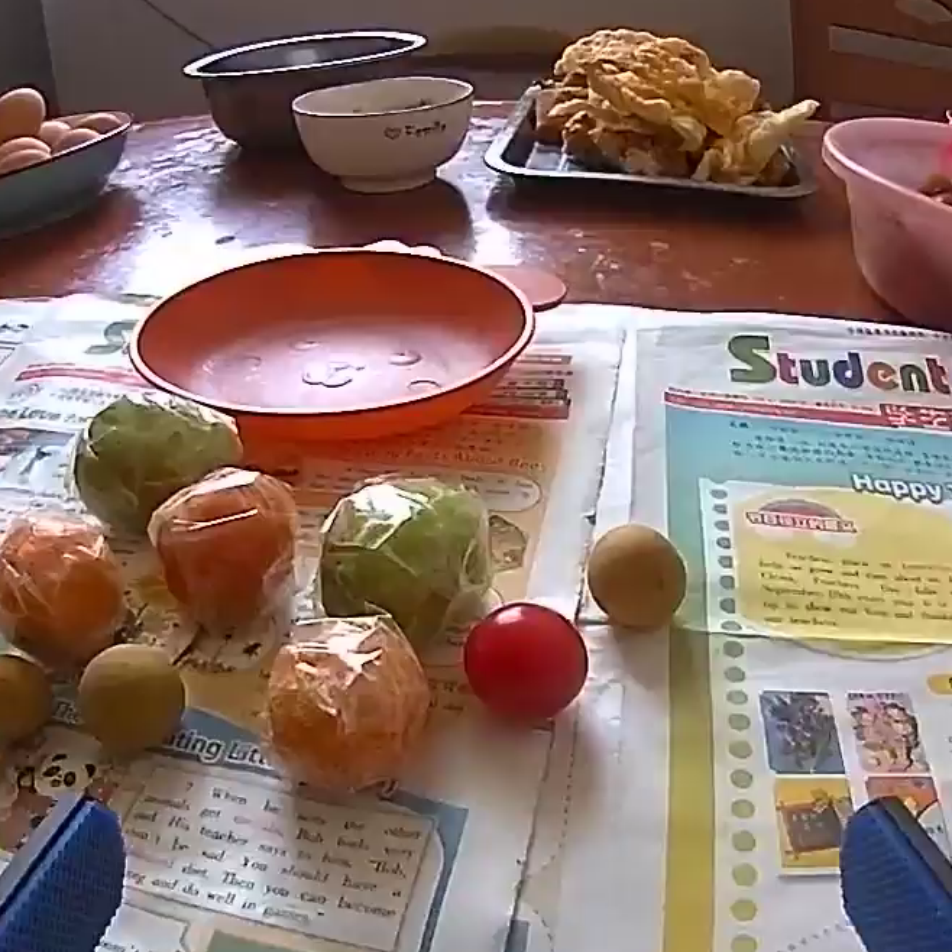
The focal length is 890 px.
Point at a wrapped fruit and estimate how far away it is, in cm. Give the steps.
Position in the image: (347, 702)
Edges: (342, 618), (352, 792)
Size in pixels = sqrt((352 - 342)**2 + (792 - 618)**2) = 174 px
Real size ~ 3.8 cm
Distance = focal length * real size / size in pixels = 890 * 3.8 / 174 = 19.4 cm
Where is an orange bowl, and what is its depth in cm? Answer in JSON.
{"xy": [333, 345], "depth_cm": 35.6}
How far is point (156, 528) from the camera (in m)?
0.223
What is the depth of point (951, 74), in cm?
96.7
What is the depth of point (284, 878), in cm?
18.2
